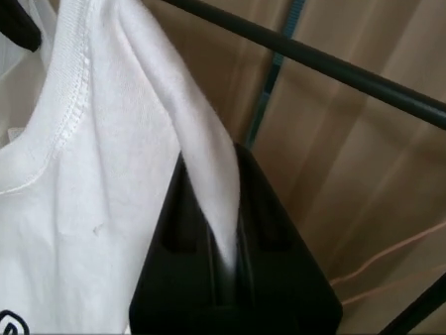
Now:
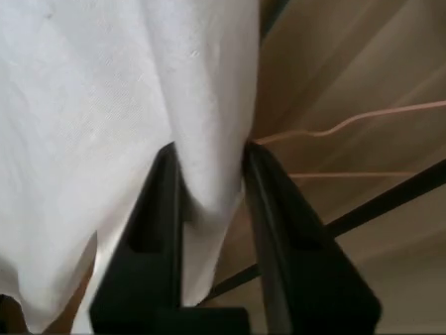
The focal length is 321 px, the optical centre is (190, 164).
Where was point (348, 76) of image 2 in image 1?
[329, 180]
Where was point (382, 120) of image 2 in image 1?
[373, 210]
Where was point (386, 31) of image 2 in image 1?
[347, 143]
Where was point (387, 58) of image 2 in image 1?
[357, 162]
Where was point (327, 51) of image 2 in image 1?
[304, 164]
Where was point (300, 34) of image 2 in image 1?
[275, 154]
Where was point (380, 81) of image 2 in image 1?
[358, 180]
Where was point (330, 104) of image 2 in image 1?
[322, 205]
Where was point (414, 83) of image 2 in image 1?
[388, 177]
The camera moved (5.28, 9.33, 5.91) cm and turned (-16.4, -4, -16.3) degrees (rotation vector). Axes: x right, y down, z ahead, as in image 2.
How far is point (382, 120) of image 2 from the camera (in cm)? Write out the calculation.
In image 1: (373, 210)
Lens distortion: small
Corrected for the turn = (373, 210) rotated by (16.4, 4, 16.3) degrees = (391, 173)
Parallax in y = 173 - 120 = 53 px
Pixels from centre = 173 - 164 = 9 px
Depth = (focal length * move down - pixels from centre * move ahead) / parallax = (321 * 9.33 - 9 * 5.91) / 53 = (2994.93 - 53.19) / 53 = 2941.74 / 53 = 55.5 cm
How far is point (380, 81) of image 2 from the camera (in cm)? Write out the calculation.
In image 1: (358, 180)
Lens distortion: small
Corrected for the turn = (358, 180) rotated by (16.4, 4, 16.3) degrees = (390, 140)
Parallax in y = 140 - 81 = 59 px
Pixels from centre = 140 - 164 = -24 px
Depth = (focal length * move down - pixels from centre * move ahead) / parallax = (321 * 9.33 - (-24) * 5.91) / 59 = (2994.93 - (-141.84)) / 59 = 3136.77 / 59 = 53.2 cm
